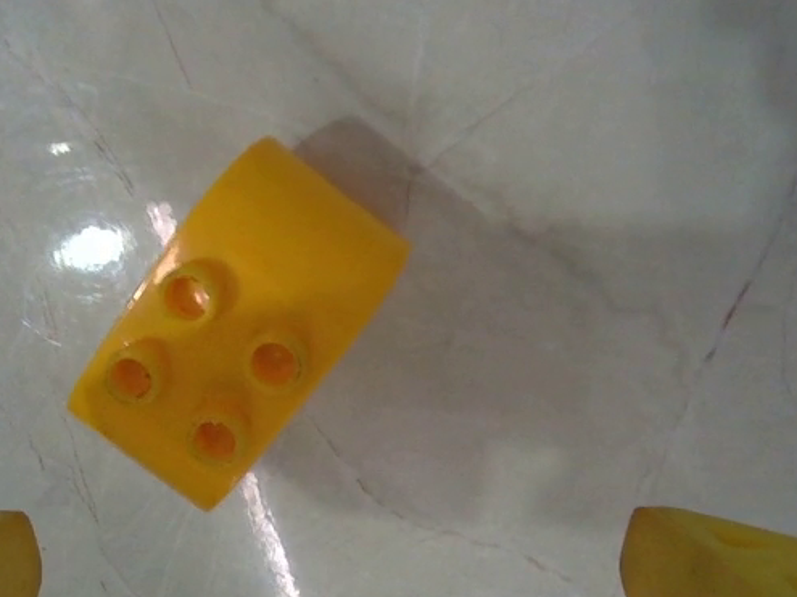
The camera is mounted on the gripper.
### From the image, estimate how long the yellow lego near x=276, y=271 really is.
0.056 metres.

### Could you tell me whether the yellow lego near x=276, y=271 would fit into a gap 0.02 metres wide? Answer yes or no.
No.

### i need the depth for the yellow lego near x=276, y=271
0.094 metres.

